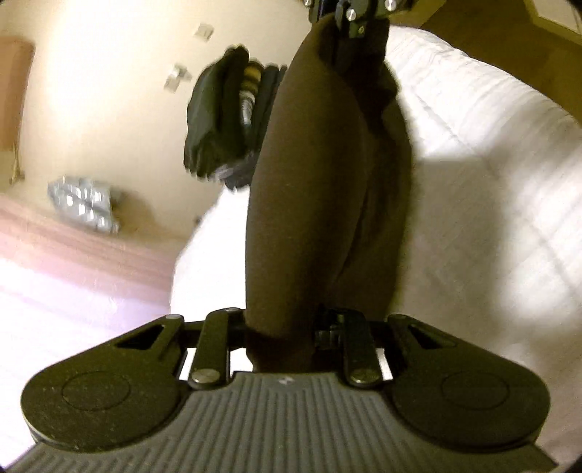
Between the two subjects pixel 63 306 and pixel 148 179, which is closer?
pixel 63 306

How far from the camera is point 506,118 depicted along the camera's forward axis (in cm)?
28.6

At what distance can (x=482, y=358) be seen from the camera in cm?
6.1

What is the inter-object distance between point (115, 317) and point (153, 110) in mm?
1486

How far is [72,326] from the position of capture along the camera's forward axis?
1.291 m

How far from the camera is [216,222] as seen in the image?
1092mm

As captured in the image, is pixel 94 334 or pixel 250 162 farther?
pixel 94 334

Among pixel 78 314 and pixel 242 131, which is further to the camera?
pixel 78 314

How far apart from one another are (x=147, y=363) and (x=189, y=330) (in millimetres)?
26

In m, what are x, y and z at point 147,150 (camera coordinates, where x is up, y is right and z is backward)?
(0.735, -1.126, -1.831)

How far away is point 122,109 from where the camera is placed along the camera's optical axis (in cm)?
152.7

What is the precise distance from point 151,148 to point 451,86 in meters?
2.063

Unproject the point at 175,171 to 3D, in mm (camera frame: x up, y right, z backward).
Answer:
(597, -947, -2042)

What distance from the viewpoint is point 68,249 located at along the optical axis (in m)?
1.587

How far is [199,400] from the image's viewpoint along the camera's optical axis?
53 millimetres

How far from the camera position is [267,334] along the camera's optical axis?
0.102 meters

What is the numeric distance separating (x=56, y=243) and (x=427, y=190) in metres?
2.348
